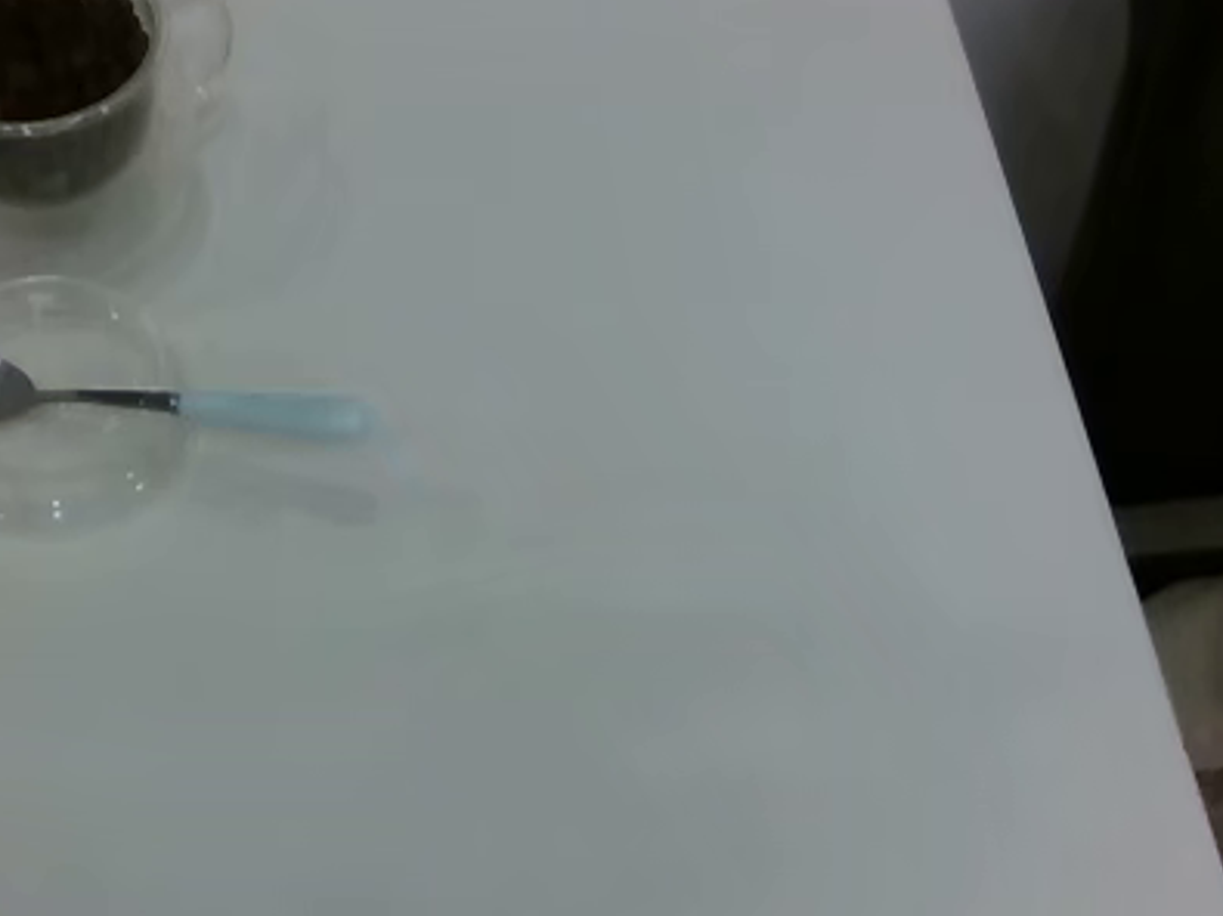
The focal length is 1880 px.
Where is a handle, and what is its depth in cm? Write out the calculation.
Position in the image: (301, 416)
Edge pixels: (180, 413), (369, 418)
Apparent span = sqrt((369 - 180)^2 + (418 - 413)^2) = 189 px
Physical span ≈ 5.8 cm
Distance = focal length * physical span / apparent span = 1880 * 5.8 / 189 = 57.7 cm
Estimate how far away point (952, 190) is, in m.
0.632
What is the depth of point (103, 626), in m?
0.535
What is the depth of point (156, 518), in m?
0.555
